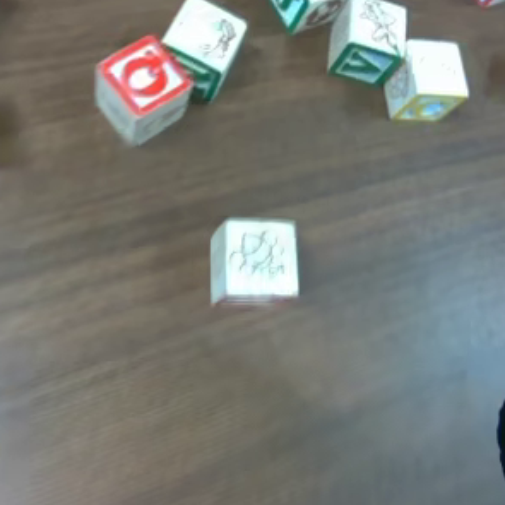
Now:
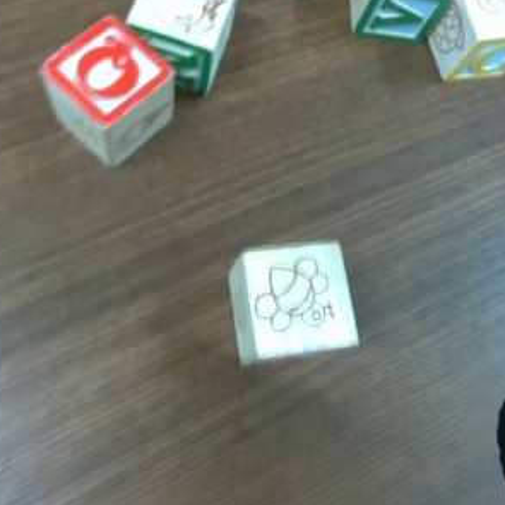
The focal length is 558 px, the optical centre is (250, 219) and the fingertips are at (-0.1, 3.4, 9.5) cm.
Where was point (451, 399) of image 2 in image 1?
[361, 351]
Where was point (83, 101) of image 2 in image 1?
[124, 96]
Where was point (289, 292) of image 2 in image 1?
[255, 252]
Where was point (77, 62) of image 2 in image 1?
[124, 66]
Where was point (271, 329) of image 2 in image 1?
[238, 275]
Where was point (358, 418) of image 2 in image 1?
[292, 354]
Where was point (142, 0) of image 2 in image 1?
[175, 28]
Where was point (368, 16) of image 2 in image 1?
[340, 61]
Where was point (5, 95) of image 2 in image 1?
[57, 80]
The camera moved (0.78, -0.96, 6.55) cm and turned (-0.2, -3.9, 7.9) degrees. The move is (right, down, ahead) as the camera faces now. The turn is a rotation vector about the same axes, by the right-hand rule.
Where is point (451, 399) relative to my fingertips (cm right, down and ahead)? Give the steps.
Match in image 1: (361, 351)
Lens distortion: small
With the camera's turn undone = (361, 351) rotated by (0.2, 3.9, -7.9) degrees = (418, 332)
Shift in y = 332 - 399 = -67 px
Pixels from centre = 332 - 219 = 113 px
Depth = (focal length · move down - pixels from centre · move ahead) / shift = (558 · (-0.96) - 113 · 6.55) / (-67) = (-535.68 - 740.15) / (-67) = -1275.83 / (-67) = 19.0 cm
Right of the camera = (x - centre x) · depth / focal length = (451 - 250) · 19.0 / 558 = 6.8 cm
Down from the camera = (y - centre y) · depth / focal length = (399 - 219) · 19.0 / 558 = 6.1 cm
From the fingertips = (right, down, depth) - fingertips = (6.8, 6.1, 19.0) - (-0.1, 3.4, 9.5) = (6.9, 2.7, 9.5) cm
Between the fingers? no
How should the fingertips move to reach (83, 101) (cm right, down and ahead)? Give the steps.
Match in image 1: (124, 96)
Lens distortion: small
With the camera's turn undone = (124, 96) rotated by (0.2, 3.9, -7.9) degrees = (148, 111)
Shift in x = 148 - 83 = 65 px
Pixels from centre = 148 - 250 = -102 px
Depth = (focal length · move right - pixels from centre · move ahead) / shift = (558 · 0.78 - (-102) · 6.55) / 65 = (435.24 - (-668.1)) / 65 = 1103.34 / 65 = 17.0 cm
Right of the camera = (x - centre x) · depth / focal length = (83 - 250) · 17.0 / 558 = -5.1 cm
Down from the camera = (y - centre y) · depth / focal length = (101 - 219) · 17.0 / 558 = -3.6 cm
From the fingertips = (right, down, depth) - fingertips = (-5.1, -3.6, 17.0) - (-0.1, 3.4, 9.5) = (-5.0, -7.0, 7.5) cm
Between the fingers? no
